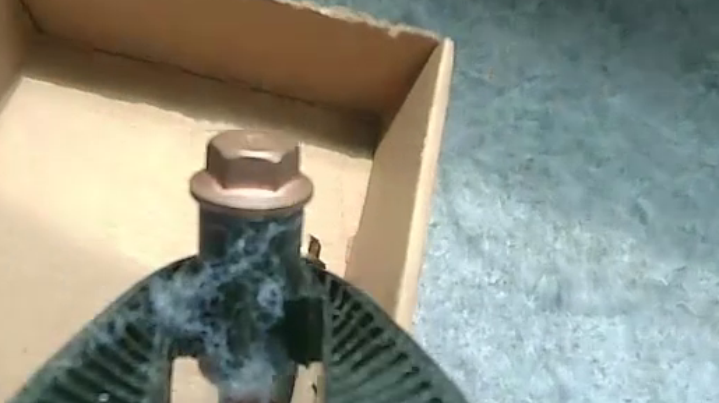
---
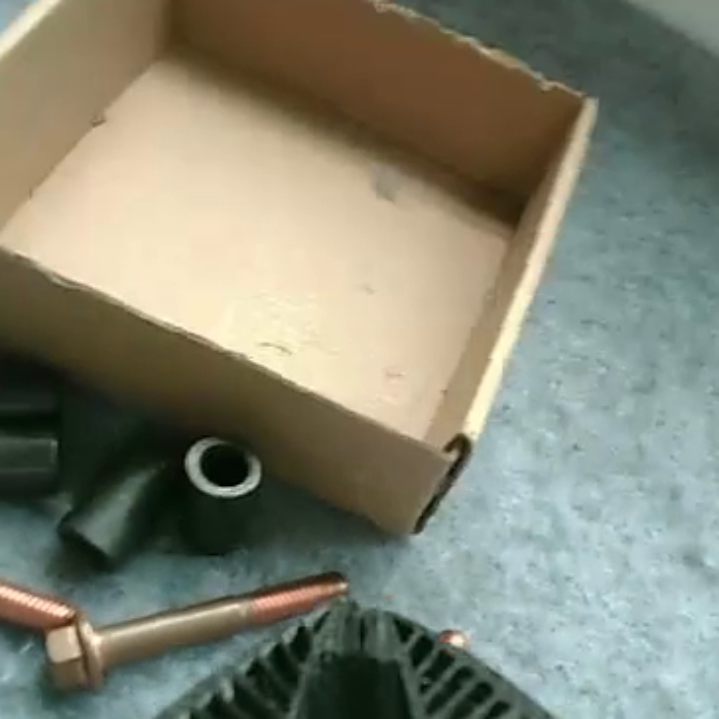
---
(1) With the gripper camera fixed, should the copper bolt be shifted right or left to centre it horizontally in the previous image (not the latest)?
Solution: Right.
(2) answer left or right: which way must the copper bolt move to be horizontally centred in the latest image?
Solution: Right.
